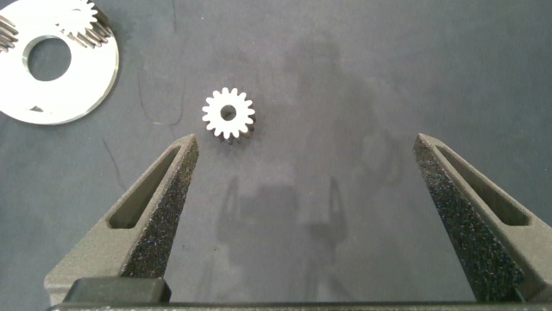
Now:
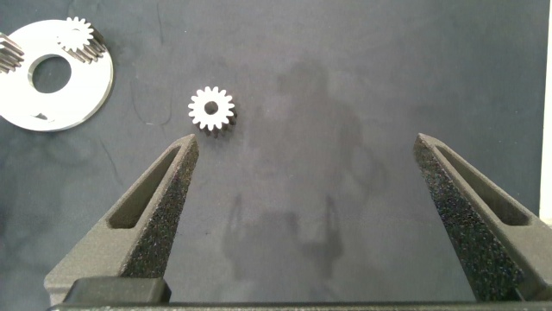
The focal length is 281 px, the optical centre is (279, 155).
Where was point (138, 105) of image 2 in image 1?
[146, 101]
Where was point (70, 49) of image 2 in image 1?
[70, 33]
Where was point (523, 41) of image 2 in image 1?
out of view
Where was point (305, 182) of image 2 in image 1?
[327, 201]
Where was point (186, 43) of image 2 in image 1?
[203, 32]
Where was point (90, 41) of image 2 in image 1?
[93, 24]
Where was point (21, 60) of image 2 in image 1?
[15, 40]
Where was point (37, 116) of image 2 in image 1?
[32, 109]
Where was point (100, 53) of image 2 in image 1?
[104, 37]
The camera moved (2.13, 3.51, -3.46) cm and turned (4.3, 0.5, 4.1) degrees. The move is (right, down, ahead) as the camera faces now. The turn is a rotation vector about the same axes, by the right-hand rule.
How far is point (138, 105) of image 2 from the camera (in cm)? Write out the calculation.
Match in image 1: (146, 101)
Lens distortion: small
Corrected for the turn = (146, 101) rotated by (-4.3, -0.5, -4.1) degrees = (142, 132)
Parallax in y = 132 - 105 = 27 px
Pixels from centre = 132 - 155 = -23 px
Depth = (focal length · move down - pixels from centre · move ahead) / parallax = (281 · 3.51 - (-23) · (-3.46)) / 27 = (986.31 - 79.58) / 27 = 906.73 / 27 = 33.6 cm
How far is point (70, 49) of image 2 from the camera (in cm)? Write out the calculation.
Match in image 1: (70, 33)
Lens distortion: small
Corrected for the turn = (70, 33) rotated by (-4.3, -0.5, -4.1) degrees = (65, 71)
Parallax in y = 71 - 49 = 22 px
Pixels from centre = 71 - 155 = -84 px
Depth = (focal length · move down - pixels from centre · move ahead) / parallax = (281 · 3.51 - (-84) · (-3.46)) / 22 = (986.31 - 290.64) / 22 = 695.67 / 22 = 31.6 cm
